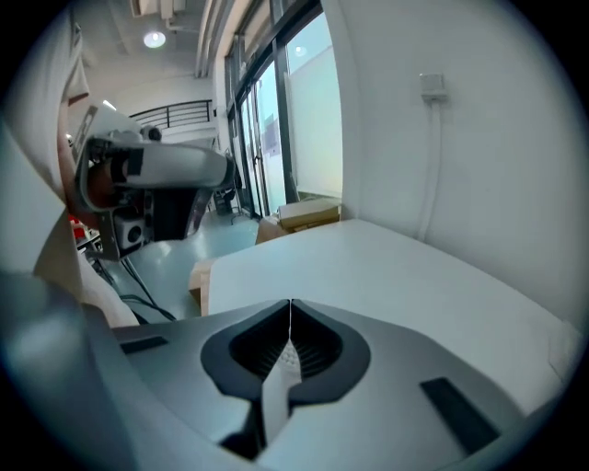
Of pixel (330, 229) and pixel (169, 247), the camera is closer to pixel (330, 229).
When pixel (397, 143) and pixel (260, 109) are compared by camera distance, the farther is pixel (260, 109).
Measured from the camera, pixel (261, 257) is 14.8 inches away.
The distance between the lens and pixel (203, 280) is 27.5 inches.
